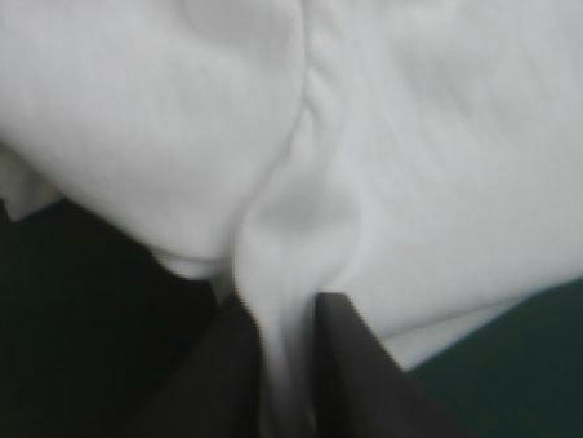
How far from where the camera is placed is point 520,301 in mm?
154

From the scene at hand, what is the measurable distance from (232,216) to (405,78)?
0.164ft

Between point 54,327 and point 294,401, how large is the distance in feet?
0.182

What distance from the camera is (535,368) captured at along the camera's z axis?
0.517 ft

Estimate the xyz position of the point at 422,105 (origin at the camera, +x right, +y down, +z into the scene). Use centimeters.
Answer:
(2.9, -2.5, 13.9)

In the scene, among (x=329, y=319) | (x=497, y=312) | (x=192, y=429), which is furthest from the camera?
(x=497, y=312)

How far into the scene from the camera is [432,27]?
13.8 centimetres

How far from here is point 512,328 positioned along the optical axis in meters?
0.156

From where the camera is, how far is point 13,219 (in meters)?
0.133

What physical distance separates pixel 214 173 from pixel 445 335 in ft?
0.219

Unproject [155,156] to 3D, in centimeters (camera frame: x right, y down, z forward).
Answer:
(-2.5, -1.2, 11.8)

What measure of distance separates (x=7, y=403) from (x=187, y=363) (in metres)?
0.064

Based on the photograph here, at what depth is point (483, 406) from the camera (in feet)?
0.511

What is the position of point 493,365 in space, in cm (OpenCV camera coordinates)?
(4.8, 3.4, 15.5)

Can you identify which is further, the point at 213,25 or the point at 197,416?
the point at 213,25

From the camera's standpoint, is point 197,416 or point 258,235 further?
point 258,235

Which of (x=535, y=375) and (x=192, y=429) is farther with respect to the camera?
(x=535, y=375)

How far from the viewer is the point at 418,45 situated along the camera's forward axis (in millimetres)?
137

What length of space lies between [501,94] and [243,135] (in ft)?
0.201

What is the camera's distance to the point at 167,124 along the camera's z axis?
0.119 metres

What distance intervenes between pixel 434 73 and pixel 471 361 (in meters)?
0.068

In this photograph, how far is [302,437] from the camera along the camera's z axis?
0.118m

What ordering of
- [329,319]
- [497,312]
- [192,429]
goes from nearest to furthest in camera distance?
[192,429], [329,319], [497,312]
